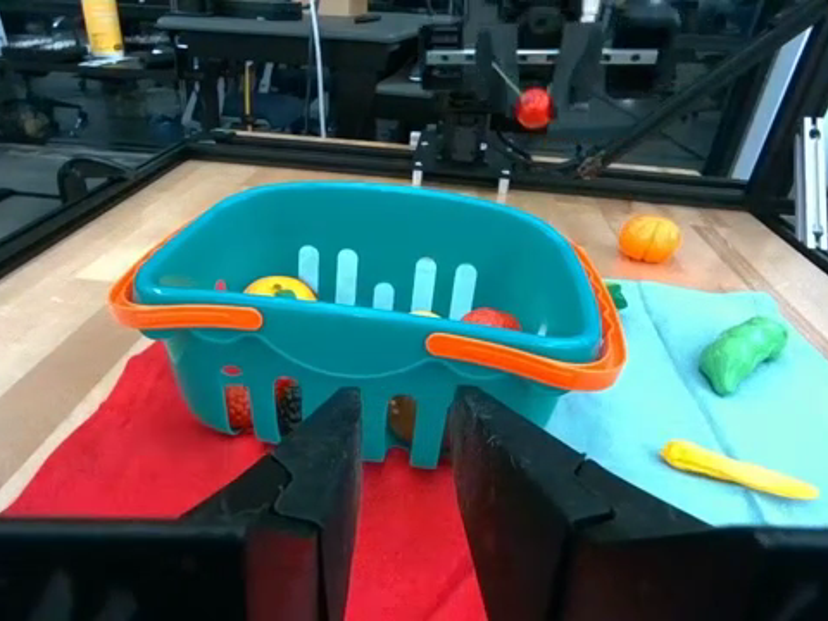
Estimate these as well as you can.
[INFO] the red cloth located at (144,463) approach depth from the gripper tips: 14.4 centimetres
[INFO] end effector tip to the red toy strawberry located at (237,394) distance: 18.1 centimetres
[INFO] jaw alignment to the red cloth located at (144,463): left 12.0 centimetres, then down 11.1 centimetres
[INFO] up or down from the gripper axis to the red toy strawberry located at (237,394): down
